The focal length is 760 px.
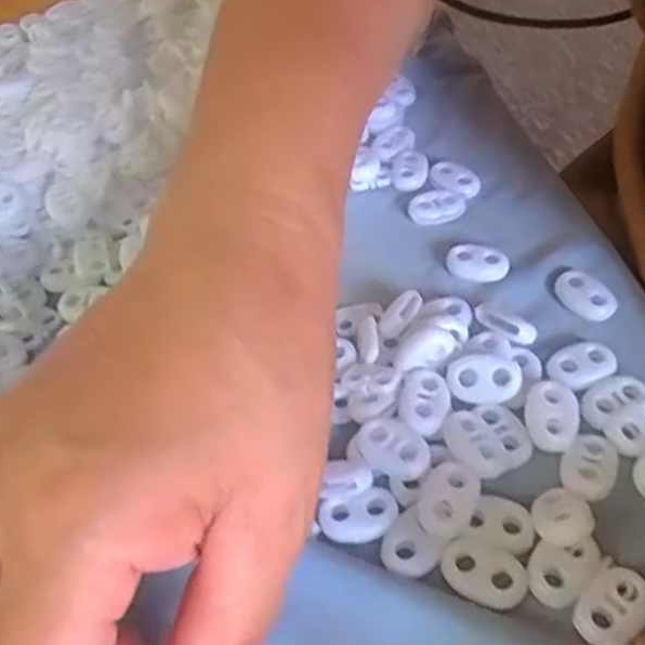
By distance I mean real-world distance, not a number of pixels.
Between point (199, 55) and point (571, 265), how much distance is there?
212 mm

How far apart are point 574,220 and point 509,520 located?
0.129 metres

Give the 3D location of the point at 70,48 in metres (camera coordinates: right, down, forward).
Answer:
(-0.130, -0.142, 0.387)

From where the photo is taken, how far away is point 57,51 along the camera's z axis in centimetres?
38.4

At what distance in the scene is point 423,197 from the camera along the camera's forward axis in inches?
11.70

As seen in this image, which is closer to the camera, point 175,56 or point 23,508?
point 23,508

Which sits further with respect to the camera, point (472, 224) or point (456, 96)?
point (456, 96)

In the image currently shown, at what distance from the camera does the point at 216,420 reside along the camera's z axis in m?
0.155

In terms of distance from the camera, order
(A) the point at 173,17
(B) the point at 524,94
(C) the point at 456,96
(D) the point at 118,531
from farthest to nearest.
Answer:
(B) the point at 524,94
(A) the point at 173,17
(C) the point at 456,96
(D) the point at 118,531

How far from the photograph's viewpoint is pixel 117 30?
15.47 inches

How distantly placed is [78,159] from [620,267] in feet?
0.700

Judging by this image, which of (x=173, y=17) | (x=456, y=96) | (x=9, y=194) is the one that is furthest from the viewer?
(x=173, y=17)

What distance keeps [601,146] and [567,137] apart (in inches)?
34.29

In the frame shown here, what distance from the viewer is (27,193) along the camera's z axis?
0.295 meters

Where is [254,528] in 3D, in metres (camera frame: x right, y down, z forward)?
(-0.014, 0.043, 0.165)

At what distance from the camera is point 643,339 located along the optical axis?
0.251 meters

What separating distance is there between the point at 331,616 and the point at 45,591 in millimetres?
83

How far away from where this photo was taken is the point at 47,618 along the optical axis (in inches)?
5.60

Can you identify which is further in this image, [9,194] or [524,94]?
[524,94]

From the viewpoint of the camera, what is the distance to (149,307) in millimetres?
164

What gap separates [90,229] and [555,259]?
0.177 metres

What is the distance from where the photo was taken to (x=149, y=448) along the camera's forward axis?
0.149 m

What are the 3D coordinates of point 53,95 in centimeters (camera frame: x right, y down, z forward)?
(-12.2, -10.3, 34.0)
